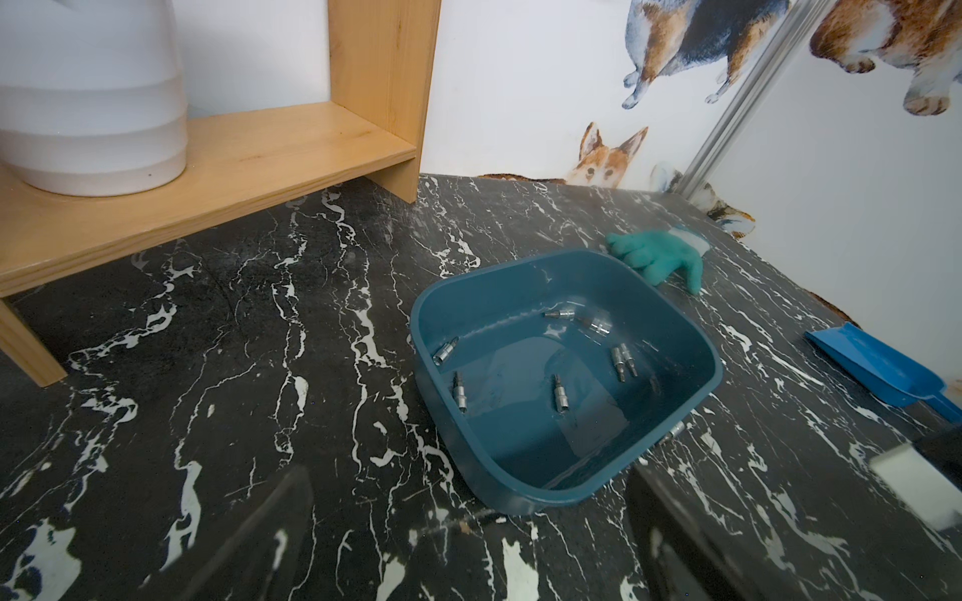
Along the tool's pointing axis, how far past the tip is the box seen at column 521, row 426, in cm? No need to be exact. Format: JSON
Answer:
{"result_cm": 13}
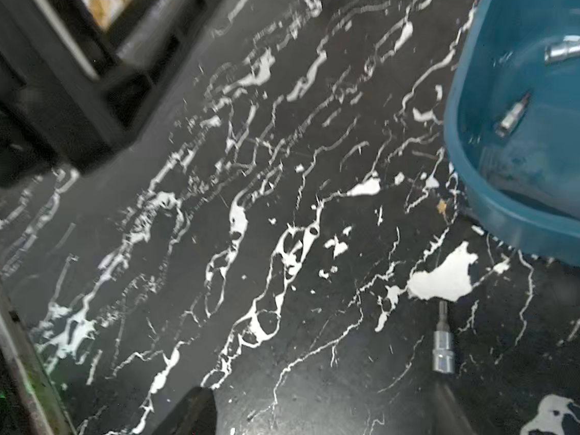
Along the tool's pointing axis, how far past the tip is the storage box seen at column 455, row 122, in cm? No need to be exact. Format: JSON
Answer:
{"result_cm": 9}
